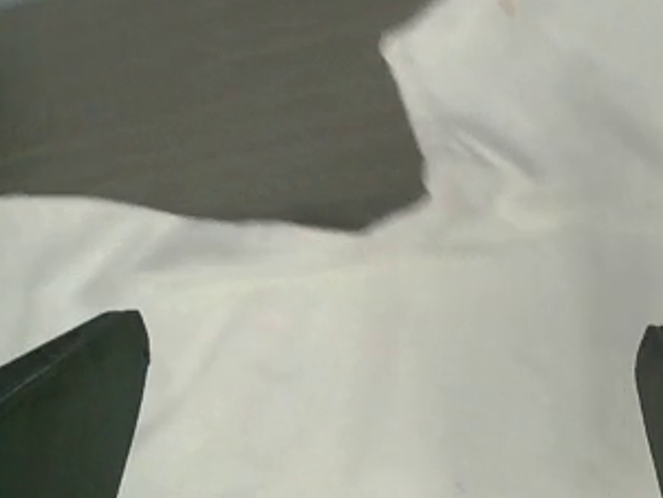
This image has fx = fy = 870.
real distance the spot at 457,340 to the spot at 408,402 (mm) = 35
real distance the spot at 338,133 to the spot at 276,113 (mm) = 42
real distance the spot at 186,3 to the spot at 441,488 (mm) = 315
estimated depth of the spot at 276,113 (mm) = 456
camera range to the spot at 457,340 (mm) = 373
